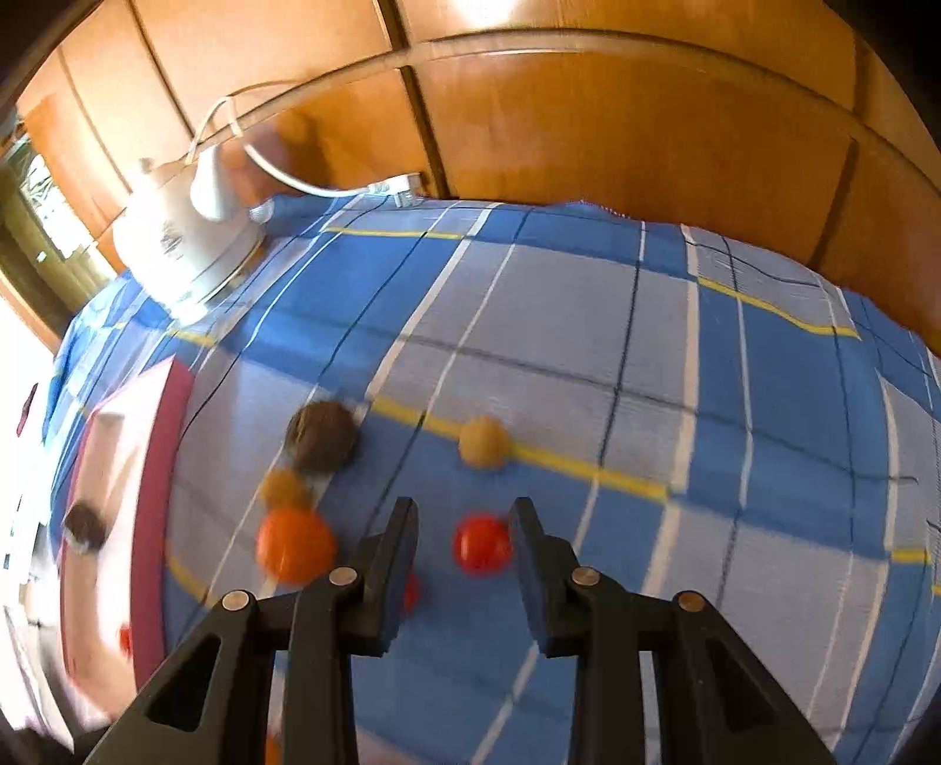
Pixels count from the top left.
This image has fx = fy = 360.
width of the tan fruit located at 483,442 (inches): 1.0
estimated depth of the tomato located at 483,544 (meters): 0.137
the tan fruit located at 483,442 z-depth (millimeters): 162
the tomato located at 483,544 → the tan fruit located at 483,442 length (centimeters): 4.6
